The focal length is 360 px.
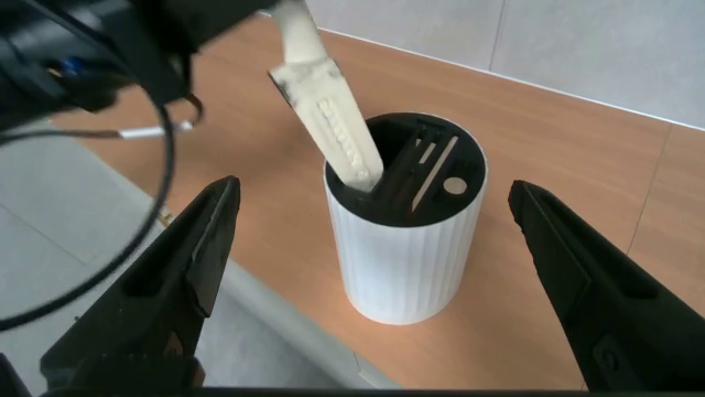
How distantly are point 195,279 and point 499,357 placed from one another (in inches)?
16.09

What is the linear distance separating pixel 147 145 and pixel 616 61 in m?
0.889

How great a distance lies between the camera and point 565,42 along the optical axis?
61.8 centimetres

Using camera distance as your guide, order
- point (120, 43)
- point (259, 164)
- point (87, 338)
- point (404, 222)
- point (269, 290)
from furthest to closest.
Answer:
point (259, 164) → point (269, 290) → point (404, 222) → point (120, 43) → point (87, 338)

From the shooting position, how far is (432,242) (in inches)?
12.16

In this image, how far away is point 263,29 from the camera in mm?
1070

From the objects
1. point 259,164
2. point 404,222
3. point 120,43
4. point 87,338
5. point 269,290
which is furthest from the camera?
point 259,164

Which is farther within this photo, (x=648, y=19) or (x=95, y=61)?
(x=648, y=19)

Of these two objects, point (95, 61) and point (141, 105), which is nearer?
point (95, 61)

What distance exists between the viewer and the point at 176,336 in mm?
86

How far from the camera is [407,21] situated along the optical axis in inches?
30.82

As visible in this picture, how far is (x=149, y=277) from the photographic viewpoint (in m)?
0.090

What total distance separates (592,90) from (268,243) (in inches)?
24.48

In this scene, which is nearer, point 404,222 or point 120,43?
point 120,43

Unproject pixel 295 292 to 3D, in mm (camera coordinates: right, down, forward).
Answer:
(-73, 127, 490)

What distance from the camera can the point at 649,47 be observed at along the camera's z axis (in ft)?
1.808

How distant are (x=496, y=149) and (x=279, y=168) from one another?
1.252 feet

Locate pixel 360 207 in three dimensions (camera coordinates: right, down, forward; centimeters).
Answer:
(1.0, 0.8, 31.1)

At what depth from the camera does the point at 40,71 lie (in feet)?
0.736

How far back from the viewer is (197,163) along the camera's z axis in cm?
69.6

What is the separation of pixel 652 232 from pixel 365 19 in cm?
70.1

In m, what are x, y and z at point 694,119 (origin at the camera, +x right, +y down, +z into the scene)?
(0.555, -0.128, 0.578)

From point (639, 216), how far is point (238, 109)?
752mm
